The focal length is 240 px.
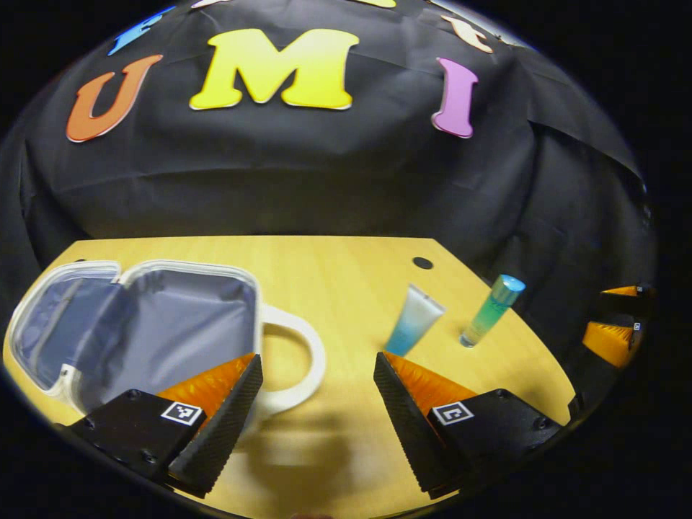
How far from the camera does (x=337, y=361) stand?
0.862 feet

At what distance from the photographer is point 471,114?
45.0cm

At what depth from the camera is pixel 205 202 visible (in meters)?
0.419

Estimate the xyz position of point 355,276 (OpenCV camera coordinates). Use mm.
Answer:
(17, 36, 435)

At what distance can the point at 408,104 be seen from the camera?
0.420 meters

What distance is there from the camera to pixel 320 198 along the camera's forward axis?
0.503 meters

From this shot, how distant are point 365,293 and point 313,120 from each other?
0.410 m

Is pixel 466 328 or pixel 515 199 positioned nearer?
pixel 466 328

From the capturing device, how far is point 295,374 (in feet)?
0.766

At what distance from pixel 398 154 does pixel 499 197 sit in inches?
16.12

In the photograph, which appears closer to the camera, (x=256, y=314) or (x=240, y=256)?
(x=256, y=314)

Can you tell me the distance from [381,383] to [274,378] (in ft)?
0.523

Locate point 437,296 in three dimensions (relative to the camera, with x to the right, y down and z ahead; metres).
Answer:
(0.181, 0.081, 0.422)

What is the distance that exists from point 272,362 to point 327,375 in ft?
0.226

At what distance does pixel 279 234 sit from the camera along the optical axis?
52.2 centimetres

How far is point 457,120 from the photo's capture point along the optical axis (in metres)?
0.459

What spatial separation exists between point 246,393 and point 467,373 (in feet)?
0.989

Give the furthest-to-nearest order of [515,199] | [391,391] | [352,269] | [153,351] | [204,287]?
[515,199] → [352,269] → [204,287] → [153,351] → [391,391]

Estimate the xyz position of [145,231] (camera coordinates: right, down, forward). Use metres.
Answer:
(-0.479, -0.081, 0.399)

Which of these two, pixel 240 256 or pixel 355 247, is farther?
pixel 355 247

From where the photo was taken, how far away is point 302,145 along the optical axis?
0.423 meters

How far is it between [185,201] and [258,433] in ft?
1.645

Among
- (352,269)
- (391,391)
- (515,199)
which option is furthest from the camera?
(515,199)
